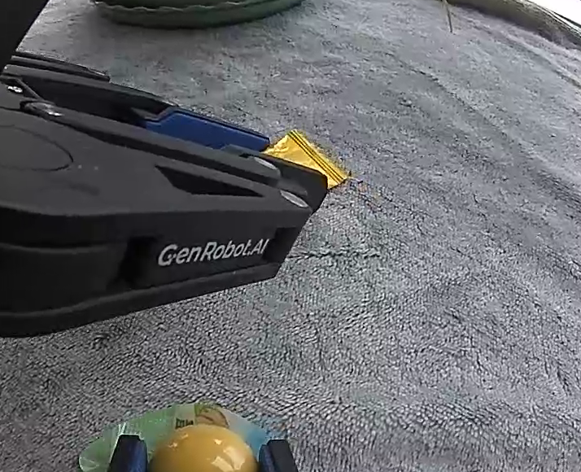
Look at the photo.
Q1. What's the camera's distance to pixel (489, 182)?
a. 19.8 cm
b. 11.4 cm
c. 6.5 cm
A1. a. 19.8 cm

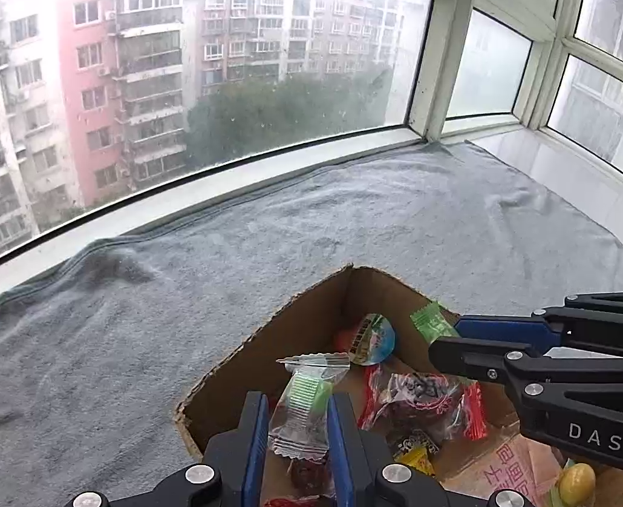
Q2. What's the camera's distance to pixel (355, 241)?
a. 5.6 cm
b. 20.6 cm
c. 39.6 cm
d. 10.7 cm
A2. c. 39.6 cm

